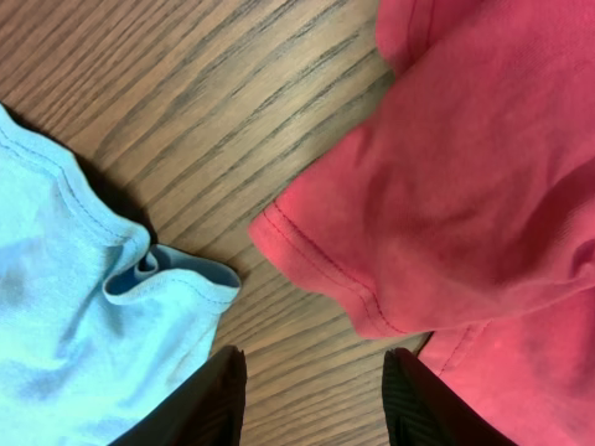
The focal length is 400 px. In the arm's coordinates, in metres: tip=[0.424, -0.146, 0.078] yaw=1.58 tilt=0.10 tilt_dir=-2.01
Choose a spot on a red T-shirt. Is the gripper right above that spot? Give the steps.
Red T-shirt: at (496, 222)
Spot straight below the gripper: (330, 238)
Error right in the image ≈ 0.059 m
Error up in the image ≈ 0.014 m
Image right, in the arm's axes = (cos(yaw), sin(yaw)) = (cos(1.58), sin(1.58)) = (-0.009, 1.000)
Image up, in the arm's axes = (-sin(yaw), cos(yaw)) = (-1.000, -0.009)
Move = error right × image right + error up × image up = 0.059 × (-0.009, 1.000) + 0.014 × (-1.000, -0.009) = (-0.015, 0.059) m
New position = tip + move = (0.424, -0.146) + (-0.015, 0.059) = (0.409, -0.087) m
Distance to move = √((-0.015)² + 0.059²) = 0.061 m
Lined up (within 0.02 m)? 0.061 ≥ 0.02, so no
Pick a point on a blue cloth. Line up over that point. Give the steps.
Blue cloth: at (70, 311)
Spot straight below the gripper: (330, 238)
Error right in the image ≈ -0.122 m
Error up in the image ≈ -0.043 m
Image right, in the arm's axes = (cos(yaw), sin(yaw)) = (cos(1.58), sin(1.58)) = (-0.009, 1.000)
Image up, in the arm's axes = (-sin(yaw), cos(yaw)) = (-1.000, -0.009)
Move = error right × image right + error up × image up = -0.122 × (-0.009, 1.000) + (-0.043) × (-1.000, -0.009) = (0.044, -0.122) m
New position = tip + move = (0.424, -0.146) + (0.044, -0.122) = (0.468, -0.268) m
Distance to move = √(0.044² + (-0.122)²) = 0.130 m
Lined up already (within 0.02 m)? 0.130 ≥ 0.02, so no
